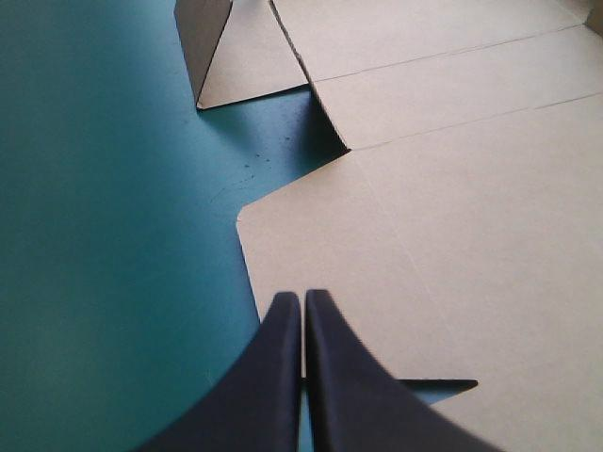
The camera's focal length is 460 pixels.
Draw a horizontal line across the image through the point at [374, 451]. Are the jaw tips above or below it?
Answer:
above
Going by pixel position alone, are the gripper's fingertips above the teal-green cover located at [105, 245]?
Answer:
no
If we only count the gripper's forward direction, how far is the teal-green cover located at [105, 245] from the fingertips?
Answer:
7 in
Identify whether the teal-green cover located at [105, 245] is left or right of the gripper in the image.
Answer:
left
